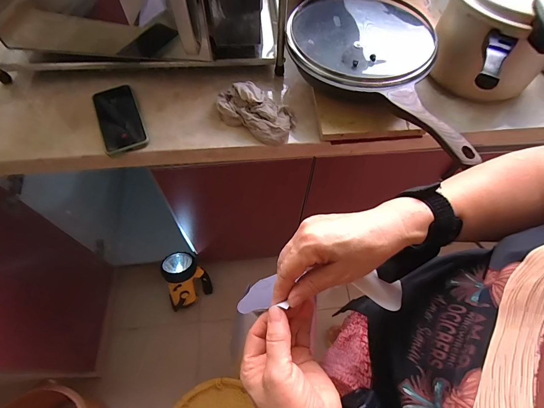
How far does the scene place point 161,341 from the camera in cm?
111.4

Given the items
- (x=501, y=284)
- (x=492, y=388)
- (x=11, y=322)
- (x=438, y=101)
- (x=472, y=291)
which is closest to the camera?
(x=492, y=388)

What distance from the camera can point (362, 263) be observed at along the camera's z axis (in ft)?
0.819

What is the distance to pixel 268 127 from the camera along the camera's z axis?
0.558m

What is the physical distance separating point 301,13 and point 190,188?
59.6 centimetres

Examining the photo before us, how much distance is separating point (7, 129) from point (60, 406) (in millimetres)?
911

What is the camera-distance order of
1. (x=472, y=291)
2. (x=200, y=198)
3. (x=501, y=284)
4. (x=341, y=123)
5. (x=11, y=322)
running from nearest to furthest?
(x=501, y=284) → (x=472, y=291) → (x=341, y=123) → (x=11, y=322) → (x=200, y=198)

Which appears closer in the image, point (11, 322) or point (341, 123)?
point (341, 123)

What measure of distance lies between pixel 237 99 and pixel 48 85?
407 millimetres

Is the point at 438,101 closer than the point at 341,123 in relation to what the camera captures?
No

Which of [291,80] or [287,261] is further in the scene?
[291,80]

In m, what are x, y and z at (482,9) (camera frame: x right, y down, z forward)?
(0.349, -0.322, 0.505)

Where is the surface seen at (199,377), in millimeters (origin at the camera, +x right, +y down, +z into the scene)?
(-263, 624, 1091)

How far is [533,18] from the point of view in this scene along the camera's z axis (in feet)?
1.561

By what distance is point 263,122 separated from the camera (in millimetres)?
558

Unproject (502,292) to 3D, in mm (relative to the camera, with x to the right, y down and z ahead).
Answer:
(165, 63, 215)

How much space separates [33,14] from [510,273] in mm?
1019

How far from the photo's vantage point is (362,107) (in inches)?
21.69

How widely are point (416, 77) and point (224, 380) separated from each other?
87.2 centimetres

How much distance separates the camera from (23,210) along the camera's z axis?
0.716m

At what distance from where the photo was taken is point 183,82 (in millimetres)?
637

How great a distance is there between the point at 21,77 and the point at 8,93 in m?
0.041

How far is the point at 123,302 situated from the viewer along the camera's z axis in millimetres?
1096
